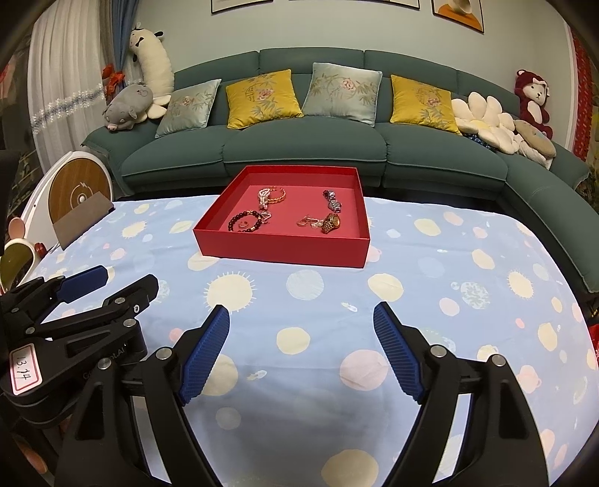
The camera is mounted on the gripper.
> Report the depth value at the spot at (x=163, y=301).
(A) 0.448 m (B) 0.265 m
B
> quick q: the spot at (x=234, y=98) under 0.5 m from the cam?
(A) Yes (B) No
B
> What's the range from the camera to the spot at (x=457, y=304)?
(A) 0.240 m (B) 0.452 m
A
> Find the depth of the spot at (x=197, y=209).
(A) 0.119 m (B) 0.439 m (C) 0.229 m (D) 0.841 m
B
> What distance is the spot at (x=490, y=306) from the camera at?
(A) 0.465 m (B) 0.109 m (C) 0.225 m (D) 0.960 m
C
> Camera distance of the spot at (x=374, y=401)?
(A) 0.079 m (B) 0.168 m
B
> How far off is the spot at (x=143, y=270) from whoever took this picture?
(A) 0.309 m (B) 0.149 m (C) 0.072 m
A
